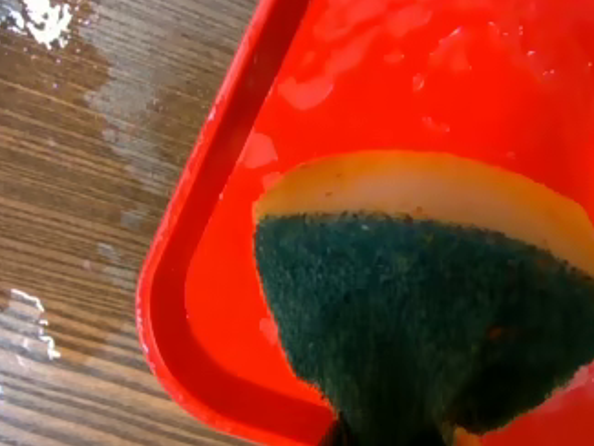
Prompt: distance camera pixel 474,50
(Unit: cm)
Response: 19.7 centimeters

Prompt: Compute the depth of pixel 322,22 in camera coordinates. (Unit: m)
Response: 0.193 meters

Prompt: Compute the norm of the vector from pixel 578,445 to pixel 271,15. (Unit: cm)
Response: 20.8 centimeters

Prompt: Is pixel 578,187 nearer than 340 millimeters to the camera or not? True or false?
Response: true

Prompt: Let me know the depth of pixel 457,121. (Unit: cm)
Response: 20.2 centimeters

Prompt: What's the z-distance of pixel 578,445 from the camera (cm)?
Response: 23.5 centimeters

